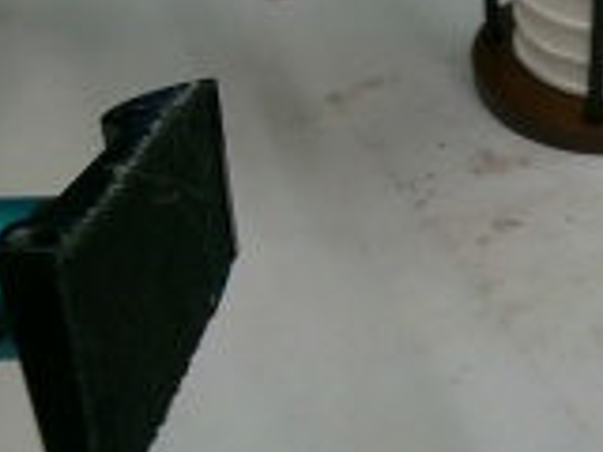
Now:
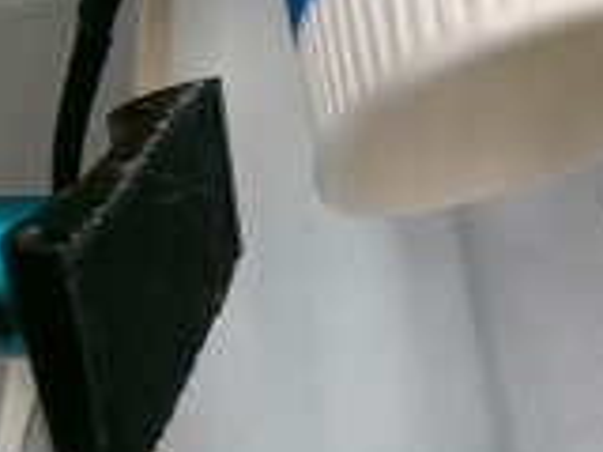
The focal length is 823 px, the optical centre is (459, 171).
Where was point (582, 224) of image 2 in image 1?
[371, 195]
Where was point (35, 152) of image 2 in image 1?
out of view
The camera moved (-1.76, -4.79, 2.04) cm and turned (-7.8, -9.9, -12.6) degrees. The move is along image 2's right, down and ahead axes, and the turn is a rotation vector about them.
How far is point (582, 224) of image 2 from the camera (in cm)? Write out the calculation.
Match in image 1: (371, 195)
Lens distortion: small
Corrected for the turn = (371, 195) rotated by (7.8, 9.9, 12.6) degrees = (522, 79)
Shift in y = 79 - 224 = -145 px
Pixels from centre = 79 - 171 = -92 px
Depth = (focal length · move down - pixels from centre · move ahead) / shift = (823 · (-4.79) - (-92) · 2.04) / (-145) = (-3942.17 - (-187.68)) / (-145) = -3754.49 / (-145) = 25.9 cm
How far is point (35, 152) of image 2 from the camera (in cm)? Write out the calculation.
Match in image 1: out of view, so can't triangulate
Estimated depth ≈ 111.9 cm
